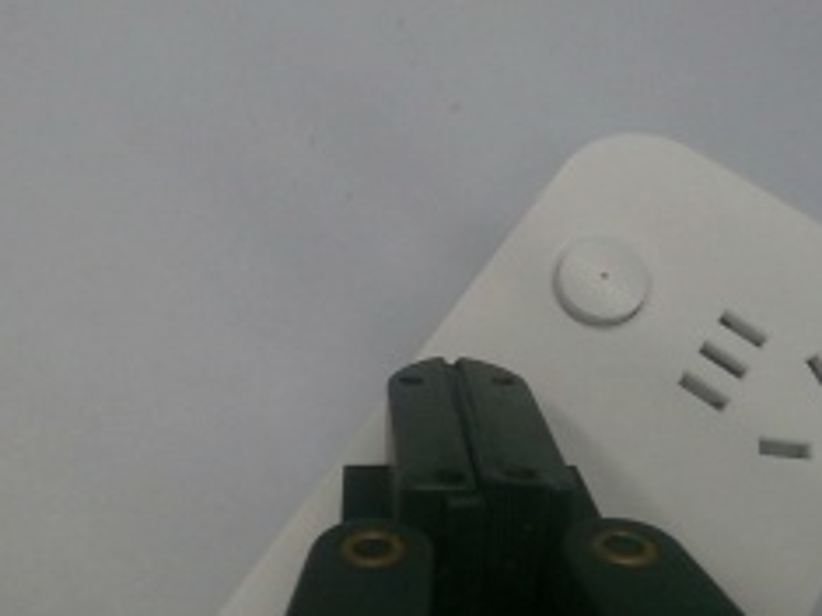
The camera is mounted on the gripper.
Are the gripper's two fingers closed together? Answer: Yes, the two dark fingers are pressed side by side.
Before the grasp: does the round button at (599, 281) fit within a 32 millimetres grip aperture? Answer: yes
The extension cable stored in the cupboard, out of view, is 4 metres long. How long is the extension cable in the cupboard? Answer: 4 metres
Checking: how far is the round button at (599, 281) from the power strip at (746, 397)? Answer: roughly 28 millimetres
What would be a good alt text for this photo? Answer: A black gripper hovering over the corner of a white power strip on a pale surface.
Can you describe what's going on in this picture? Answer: A dark gripper reaches in from the bottom over a white power strip with rounded corners. The strip has a round white button near its corner and several narrow slots, and it rests on a plain pale grey surface.
